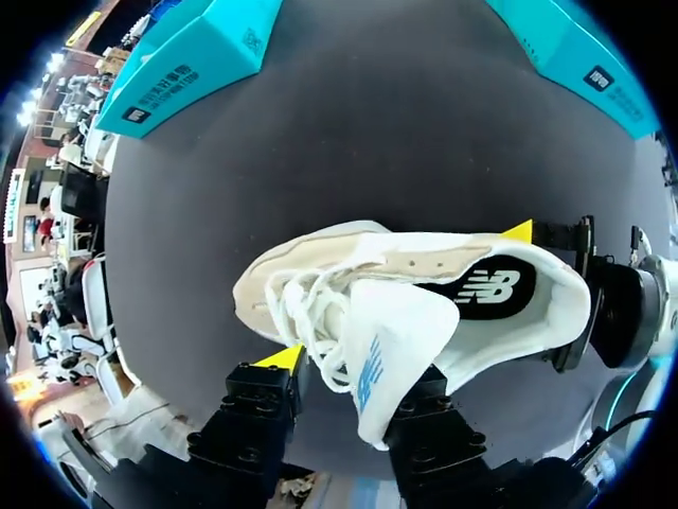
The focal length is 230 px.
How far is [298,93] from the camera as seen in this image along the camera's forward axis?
214 mm

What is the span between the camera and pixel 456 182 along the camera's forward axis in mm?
185

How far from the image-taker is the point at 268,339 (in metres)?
0.25

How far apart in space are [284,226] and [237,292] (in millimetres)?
86

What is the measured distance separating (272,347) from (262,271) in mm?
120

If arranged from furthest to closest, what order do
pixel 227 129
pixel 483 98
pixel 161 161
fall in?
1. pixel 161 161
2. pixel 227 129
3. pixel 483 98

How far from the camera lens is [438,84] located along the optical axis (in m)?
0.17

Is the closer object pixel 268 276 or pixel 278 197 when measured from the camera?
pixel 268 276

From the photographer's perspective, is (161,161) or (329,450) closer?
(329,450)

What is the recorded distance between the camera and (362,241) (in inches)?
6.17

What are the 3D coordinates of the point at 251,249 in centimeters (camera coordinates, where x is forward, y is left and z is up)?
(24.3, 9.8, 1.1)

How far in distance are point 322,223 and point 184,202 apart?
22.1cm

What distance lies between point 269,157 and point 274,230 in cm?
8.6

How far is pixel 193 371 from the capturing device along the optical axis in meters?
0.30

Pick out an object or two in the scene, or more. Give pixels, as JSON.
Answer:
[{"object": "laces", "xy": [313, 318]}, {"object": "tongue", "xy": [392, 350]}]

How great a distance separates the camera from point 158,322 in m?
0.31

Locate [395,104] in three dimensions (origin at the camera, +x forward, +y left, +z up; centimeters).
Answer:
(19.0, -6.2, 16.4)

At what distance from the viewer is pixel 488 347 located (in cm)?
13.1
